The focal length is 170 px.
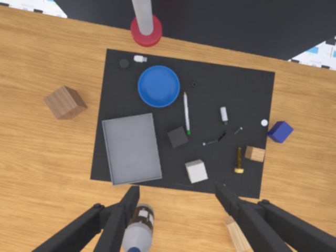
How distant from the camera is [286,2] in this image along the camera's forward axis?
566mm

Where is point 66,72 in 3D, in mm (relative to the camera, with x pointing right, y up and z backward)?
(-298, 158, -487)

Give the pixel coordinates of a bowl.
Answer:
[158,86]

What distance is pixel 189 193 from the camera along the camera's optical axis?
49.8 centimetres

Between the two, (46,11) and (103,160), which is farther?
(46,11)

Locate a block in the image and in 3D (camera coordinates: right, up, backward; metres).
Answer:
(177, 136), at (0.026, -0.029, -0.451)

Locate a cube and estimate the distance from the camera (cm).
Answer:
(196,171), 45.2 cm

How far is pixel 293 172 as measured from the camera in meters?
0.51

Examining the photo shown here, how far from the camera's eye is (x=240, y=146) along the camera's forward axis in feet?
1.65

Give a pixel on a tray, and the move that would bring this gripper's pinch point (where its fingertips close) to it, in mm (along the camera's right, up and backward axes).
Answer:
(131,149), offset (-115, -11, -337)

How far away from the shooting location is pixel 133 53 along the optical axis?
49.2 centimetres

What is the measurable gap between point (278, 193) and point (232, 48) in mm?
751

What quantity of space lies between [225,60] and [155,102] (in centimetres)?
24.7

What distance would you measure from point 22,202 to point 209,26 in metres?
0.96

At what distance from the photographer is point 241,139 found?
1.648 ft

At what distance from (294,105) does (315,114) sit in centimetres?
7.1

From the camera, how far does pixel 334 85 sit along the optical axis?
511 millimetres

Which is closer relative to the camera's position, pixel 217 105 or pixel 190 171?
pixel 190 171

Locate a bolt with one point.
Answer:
[209,142]

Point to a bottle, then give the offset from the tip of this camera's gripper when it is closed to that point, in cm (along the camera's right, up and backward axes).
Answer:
(139, 230), offset (-7.2, -17.6, -22.3)

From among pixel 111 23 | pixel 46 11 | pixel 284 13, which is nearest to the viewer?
pixel 284 13

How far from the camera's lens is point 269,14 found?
63.3 centimetres

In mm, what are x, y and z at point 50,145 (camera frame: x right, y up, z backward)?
(-345, -58, -486)
